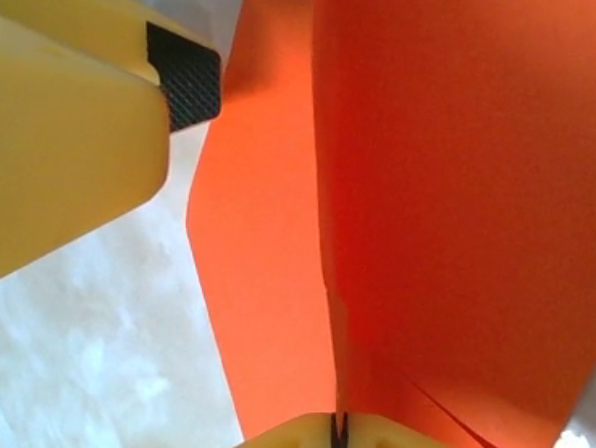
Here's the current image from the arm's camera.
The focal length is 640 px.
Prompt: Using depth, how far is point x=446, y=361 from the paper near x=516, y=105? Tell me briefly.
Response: Roughly 4.6 centimeters.

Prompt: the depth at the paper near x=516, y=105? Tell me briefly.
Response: Somewhere near 9.9 centimeters.

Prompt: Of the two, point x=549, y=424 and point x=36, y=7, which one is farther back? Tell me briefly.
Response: Point x=36, y=7, it's more distant.

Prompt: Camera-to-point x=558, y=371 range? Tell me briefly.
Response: Roughly 10.0 centimeters.

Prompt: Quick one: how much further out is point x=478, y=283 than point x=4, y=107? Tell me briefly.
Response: Point x=478, y=283 is farther by 3.7 centimeters.

